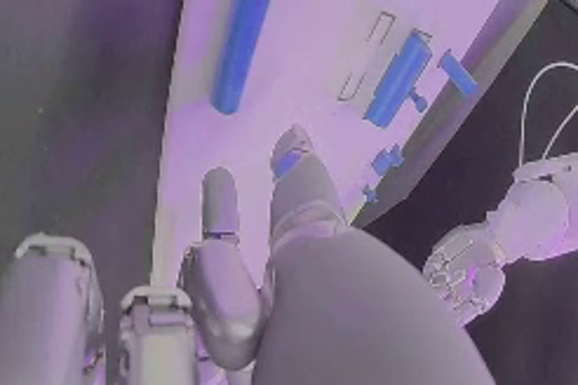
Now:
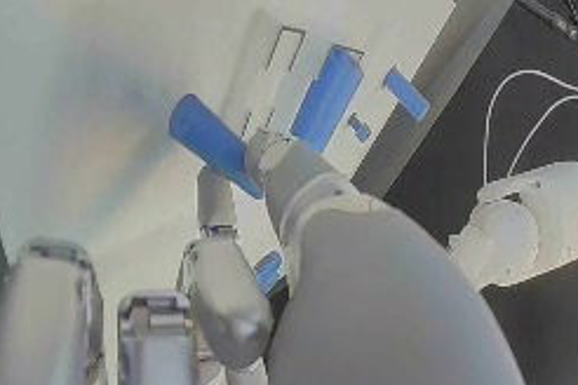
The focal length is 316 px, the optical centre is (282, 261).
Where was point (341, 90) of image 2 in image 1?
[414, 66]
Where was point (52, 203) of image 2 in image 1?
[211, 120]
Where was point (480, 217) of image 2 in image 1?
[516, 193]
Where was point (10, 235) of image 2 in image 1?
[176, 141]
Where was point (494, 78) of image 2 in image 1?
[532, 67]
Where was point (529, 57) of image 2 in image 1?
[566, 49]
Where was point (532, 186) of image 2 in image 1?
[563, 169]
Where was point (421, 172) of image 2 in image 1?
[460, 152]
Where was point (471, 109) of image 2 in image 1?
[509, 94]
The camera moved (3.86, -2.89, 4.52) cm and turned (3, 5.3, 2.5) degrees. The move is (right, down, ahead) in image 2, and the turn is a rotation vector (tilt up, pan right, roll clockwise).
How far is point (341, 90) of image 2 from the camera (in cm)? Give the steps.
In image 1: (414, 66)
Lens distortion: too large to triangulate
Depth ≈ 16.1 cm
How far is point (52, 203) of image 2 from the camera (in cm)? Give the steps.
In image 1: (211, 120)
Lens distortion: too large to triangulate
Depth ≈ 10.5 cm
